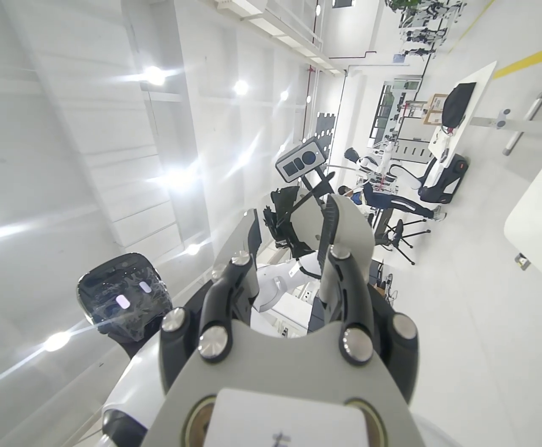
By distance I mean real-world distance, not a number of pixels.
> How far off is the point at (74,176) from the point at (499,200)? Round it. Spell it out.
sixteen feet
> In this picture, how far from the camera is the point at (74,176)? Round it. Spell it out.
nine feet
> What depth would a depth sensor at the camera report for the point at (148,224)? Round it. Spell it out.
eleven feet
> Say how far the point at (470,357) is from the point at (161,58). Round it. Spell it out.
seventeen feet
